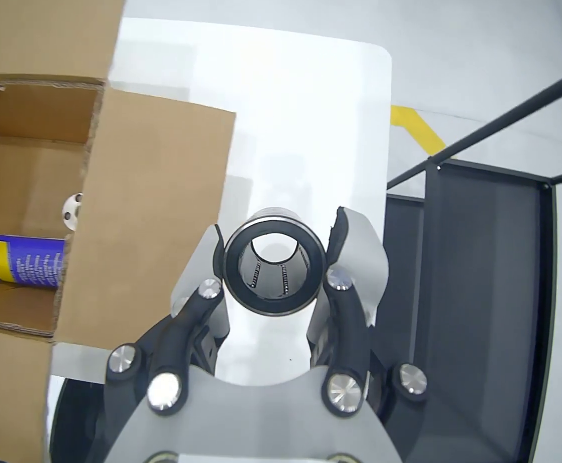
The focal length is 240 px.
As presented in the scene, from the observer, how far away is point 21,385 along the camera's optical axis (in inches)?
6.76

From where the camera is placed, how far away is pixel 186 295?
0.297ft

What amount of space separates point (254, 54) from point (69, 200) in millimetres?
365

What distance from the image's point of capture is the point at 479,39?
119.2 cm

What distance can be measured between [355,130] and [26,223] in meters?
0.53

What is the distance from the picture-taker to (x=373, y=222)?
1.247 feet

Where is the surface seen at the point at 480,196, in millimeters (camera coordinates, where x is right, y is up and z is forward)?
(520, 91, 625)

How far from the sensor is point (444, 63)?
115.8 cm

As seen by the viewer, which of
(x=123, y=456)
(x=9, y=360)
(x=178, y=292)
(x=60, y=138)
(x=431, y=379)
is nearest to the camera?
(x=123, y=456)

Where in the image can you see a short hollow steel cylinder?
[274, 217]

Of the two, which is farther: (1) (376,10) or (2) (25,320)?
(1) (376,10)

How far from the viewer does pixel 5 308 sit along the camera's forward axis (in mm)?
207

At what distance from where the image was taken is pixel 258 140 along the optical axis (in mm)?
372

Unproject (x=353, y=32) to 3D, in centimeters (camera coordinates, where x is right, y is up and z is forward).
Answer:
(35.9, 98.0, 113.1)

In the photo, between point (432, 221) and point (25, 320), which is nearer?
point (25, 320)

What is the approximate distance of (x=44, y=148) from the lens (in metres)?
0.33

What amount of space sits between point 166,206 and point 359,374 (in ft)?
0.63

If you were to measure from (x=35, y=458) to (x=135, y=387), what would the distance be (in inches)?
9.88
